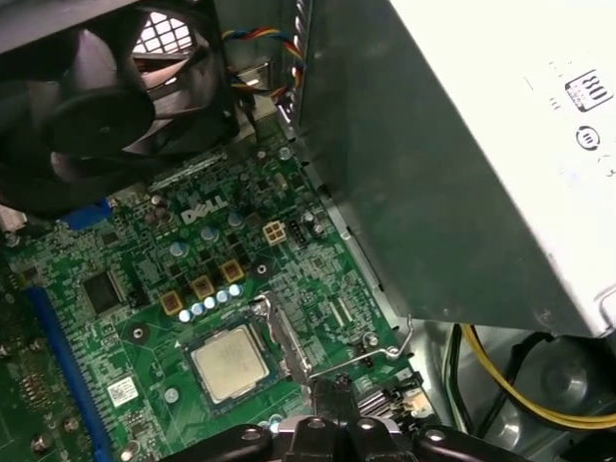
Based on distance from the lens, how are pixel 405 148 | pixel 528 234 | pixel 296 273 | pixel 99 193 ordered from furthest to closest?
pixel 296 273, pixel 99 193, pixel 405 148, pixel 528 234

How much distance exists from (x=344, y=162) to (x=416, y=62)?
0.09 meters

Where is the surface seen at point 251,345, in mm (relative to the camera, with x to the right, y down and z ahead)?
(-31, 62, 211)

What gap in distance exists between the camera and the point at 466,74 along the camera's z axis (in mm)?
98

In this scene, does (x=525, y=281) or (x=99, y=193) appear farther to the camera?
(x=99, y=193)

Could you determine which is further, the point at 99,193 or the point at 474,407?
the point at 474,407

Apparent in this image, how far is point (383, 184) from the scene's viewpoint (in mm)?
160

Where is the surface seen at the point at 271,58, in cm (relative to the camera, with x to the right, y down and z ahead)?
(-1.9, -8.9, 20.3)

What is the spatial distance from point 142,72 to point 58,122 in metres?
0.05

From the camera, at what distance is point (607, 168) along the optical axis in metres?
0.10

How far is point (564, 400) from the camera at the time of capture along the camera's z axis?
0.771 ft

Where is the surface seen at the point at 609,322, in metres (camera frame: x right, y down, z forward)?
(0.069, 0.021, 0.089)

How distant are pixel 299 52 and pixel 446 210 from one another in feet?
0.32

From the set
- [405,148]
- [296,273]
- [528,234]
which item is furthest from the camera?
[296,273]

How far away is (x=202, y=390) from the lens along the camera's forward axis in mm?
209

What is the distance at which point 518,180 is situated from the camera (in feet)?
0.31

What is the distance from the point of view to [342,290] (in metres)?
0.23

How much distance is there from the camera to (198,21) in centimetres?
11.3

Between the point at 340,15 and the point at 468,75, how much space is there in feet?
0.17

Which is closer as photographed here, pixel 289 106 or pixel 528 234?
pixel 528 234

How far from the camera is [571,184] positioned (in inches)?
3.71

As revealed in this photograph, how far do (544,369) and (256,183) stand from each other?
0.685 feet

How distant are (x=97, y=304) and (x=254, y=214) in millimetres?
99
